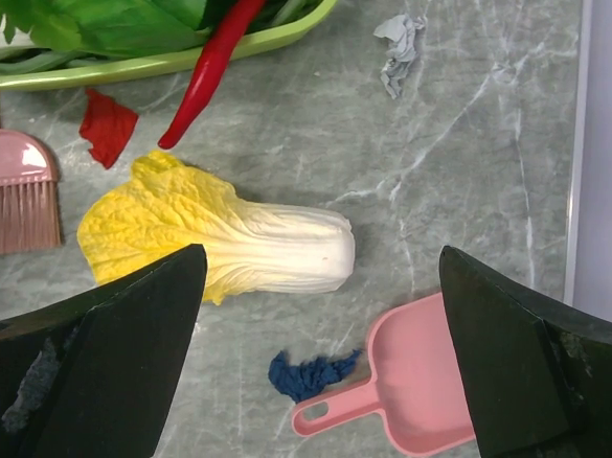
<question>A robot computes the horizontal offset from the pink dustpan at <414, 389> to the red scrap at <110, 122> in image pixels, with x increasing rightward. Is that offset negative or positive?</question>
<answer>negative</answer>
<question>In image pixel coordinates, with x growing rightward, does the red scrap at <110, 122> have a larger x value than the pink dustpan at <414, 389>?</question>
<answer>no</answer>
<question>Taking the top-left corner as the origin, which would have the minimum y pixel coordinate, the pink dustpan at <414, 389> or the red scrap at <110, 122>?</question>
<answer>the red scrap</answer>
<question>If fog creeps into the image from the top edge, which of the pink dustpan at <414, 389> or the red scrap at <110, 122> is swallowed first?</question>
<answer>the red scrap</answer>
